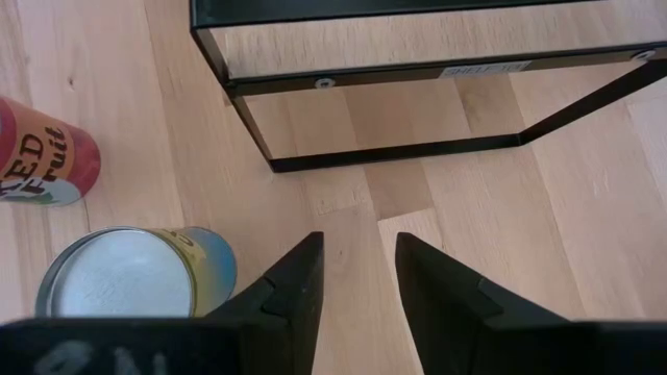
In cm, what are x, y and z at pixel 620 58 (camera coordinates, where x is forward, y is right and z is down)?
(13.1, 11.3, -5.1)

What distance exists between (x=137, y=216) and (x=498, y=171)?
28.4cm

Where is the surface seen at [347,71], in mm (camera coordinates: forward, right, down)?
(120, 5, -42)

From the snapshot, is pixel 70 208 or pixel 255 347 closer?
pixel 255 347

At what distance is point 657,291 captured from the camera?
0.874 feet

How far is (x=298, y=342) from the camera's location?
0.157 ft

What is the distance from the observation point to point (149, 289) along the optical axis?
15.1cm

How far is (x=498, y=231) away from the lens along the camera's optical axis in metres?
0.266

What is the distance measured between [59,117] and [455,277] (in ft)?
1.012

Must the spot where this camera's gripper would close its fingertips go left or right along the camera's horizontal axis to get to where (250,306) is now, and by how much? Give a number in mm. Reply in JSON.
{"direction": "left", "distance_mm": 25}

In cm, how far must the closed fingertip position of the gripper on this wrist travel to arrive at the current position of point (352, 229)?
15.0

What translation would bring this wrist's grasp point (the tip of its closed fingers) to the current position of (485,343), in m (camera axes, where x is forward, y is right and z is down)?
(-0.053, 0.015, 0.007)

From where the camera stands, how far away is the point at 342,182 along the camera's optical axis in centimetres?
26.3

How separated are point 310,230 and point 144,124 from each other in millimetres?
152

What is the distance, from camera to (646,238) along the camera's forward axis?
0.272 metres

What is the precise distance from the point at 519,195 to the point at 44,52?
394mm

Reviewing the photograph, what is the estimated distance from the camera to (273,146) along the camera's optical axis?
0.264m

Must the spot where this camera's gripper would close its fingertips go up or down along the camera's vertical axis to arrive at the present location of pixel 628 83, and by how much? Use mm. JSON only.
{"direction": "up", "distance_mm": 69}

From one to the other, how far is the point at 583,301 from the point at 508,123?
15.3 centimetres

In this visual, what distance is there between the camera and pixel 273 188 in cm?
25.9

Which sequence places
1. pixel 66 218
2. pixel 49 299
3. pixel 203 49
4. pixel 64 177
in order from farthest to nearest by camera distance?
1. pixel 66 218
2. pixel 64 177
3. pixel 49 299
4. pixel 203 49

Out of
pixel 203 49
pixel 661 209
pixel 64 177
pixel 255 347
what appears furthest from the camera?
pixel 661 209

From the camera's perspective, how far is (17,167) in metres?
0.184

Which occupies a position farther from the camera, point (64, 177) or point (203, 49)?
point (64, 177)

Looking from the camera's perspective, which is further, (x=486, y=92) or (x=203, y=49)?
(x=486, y=92)

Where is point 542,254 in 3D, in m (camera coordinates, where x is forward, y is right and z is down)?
(0.265, 0.166, 0.053)

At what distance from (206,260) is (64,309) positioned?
2.54 inches
